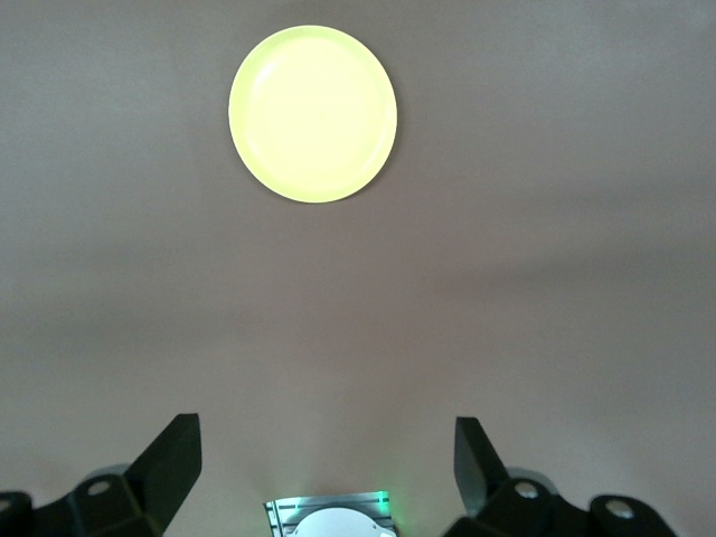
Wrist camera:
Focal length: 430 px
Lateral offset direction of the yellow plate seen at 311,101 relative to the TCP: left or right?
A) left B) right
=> A
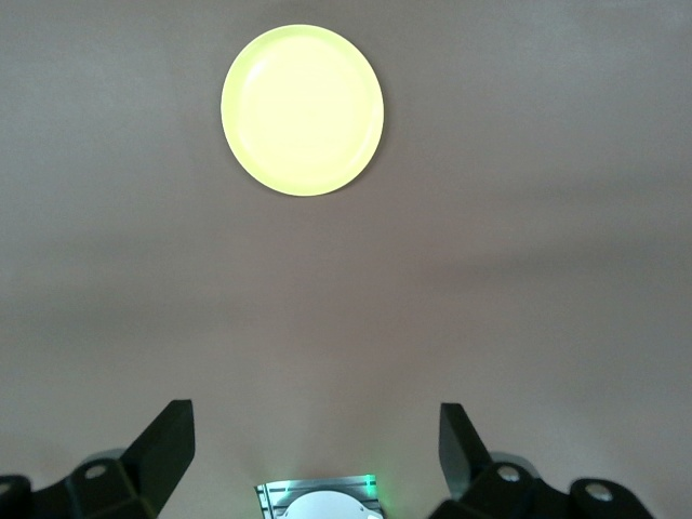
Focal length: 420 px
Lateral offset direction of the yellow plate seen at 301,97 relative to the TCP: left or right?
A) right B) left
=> B
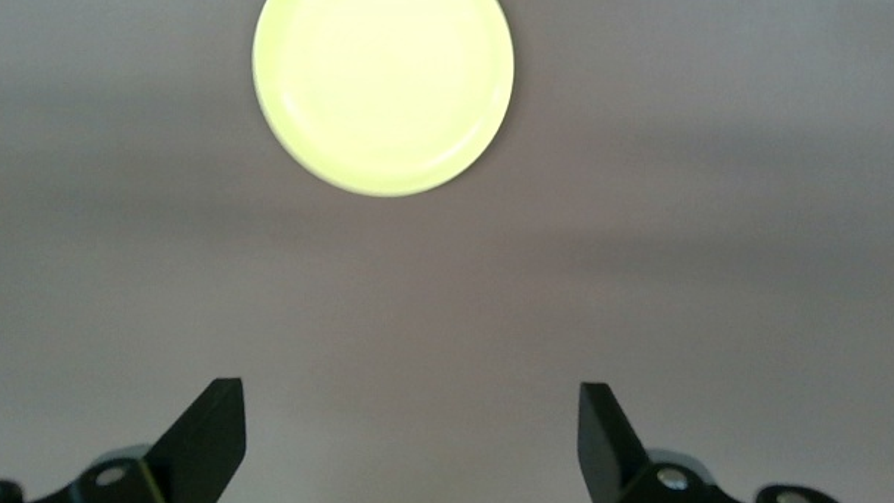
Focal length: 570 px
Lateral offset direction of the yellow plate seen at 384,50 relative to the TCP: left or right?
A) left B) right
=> A
